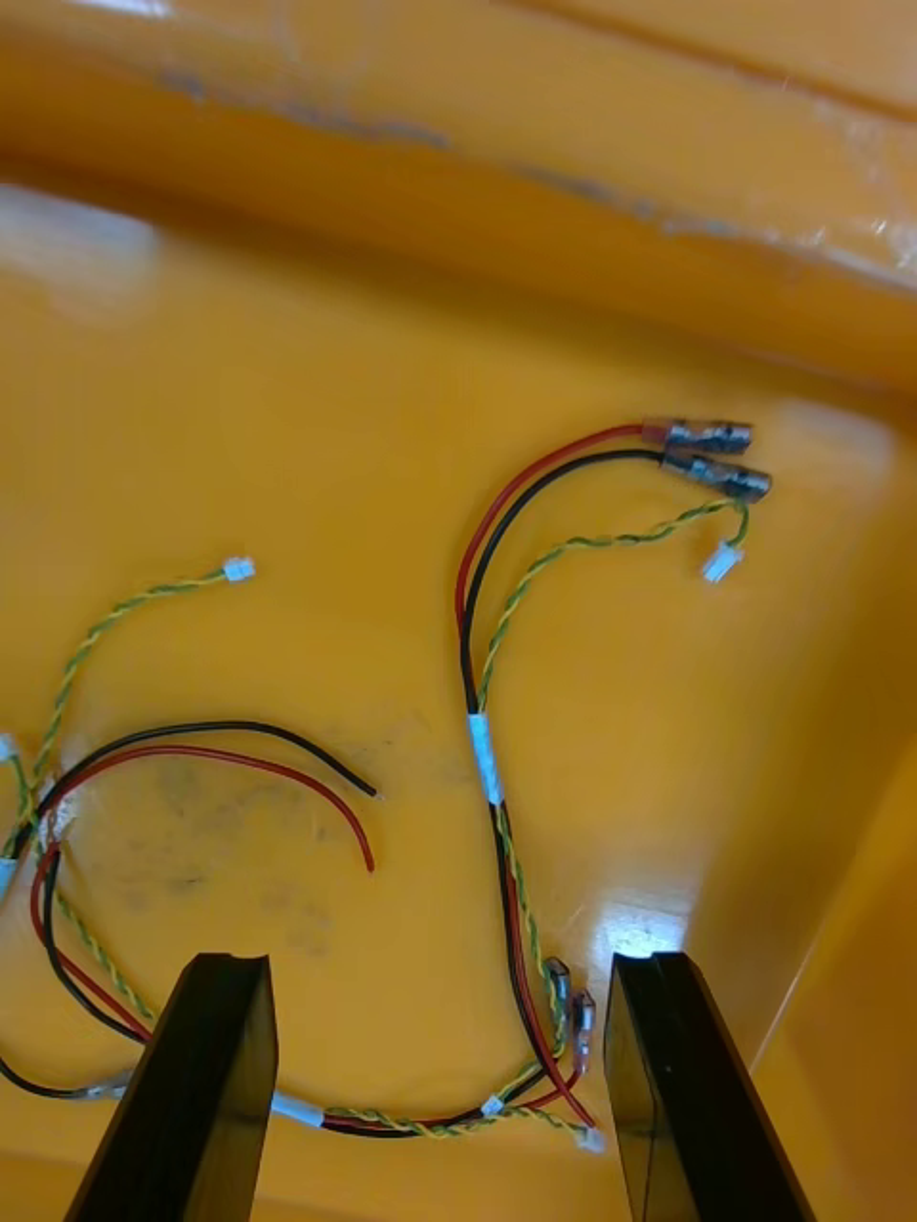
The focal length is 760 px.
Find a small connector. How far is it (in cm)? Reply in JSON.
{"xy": [734, 482], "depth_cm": 15.6}
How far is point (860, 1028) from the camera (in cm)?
17.5
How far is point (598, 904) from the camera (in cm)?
19.2
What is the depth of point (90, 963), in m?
0.199
